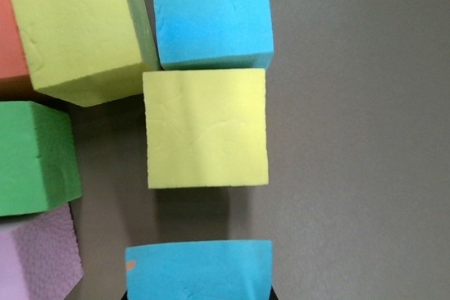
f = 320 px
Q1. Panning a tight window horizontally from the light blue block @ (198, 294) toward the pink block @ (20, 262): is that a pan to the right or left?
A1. Left.

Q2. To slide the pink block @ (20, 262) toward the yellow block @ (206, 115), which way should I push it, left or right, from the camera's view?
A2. Right.

